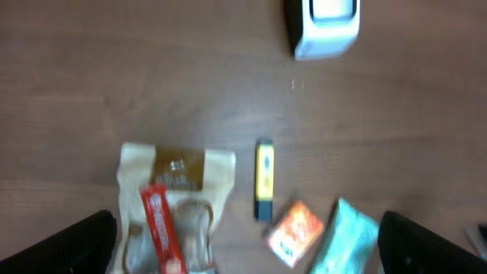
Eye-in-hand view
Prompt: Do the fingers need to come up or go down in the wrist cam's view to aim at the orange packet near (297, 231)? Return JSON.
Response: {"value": "down"}

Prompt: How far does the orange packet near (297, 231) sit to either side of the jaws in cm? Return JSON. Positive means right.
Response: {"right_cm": 7.5}

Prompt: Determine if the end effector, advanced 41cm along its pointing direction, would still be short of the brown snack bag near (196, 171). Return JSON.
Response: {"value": false}

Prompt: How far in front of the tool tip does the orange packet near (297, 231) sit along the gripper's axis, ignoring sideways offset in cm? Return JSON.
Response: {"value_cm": 18.4}

